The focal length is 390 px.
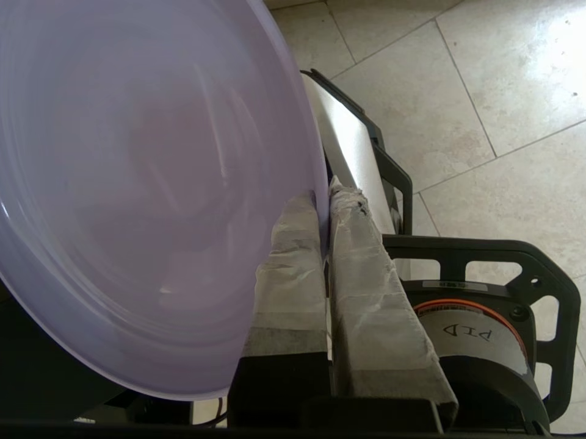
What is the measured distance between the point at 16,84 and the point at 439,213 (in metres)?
0.90

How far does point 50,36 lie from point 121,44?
3.2cm

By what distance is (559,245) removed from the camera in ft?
2.89

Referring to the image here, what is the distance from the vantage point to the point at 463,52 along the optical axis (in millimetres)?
811

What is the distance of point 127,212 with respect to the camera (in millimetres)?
206

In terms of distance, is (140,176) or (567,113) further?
(567,113)

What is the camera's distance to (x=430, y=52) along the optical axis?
830 millimetres

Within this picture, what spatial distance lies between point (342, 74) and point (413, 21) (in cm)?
17.9

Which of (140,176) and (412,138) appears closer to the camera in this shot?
(140,176)

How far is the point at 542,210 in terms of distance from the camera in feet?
2.84

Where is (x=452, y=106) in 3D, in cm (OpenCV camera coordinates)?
(34.5, -24.4, 85.2)

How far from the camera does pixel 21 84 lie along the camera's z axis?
18.1 cm

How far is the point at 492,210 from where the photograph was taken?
900 mm

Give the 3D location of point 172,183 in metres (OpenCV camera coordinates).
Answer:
(-0.059, -0.017, 0.194)

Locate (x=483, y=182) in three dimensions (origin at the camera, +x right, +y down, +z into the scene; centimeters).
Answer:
(42.8, -8.4, 88.5)

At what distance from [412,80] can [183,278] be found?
801 mm

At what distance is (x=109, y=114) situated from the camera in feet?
0.62

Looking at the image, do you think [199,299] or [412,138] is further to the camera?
[412,138]

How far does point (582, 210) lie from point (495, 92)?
1.038 ft

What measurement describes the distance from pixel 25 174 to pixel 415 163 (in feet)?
2.76

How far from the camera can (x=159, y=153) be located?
191 millimetres
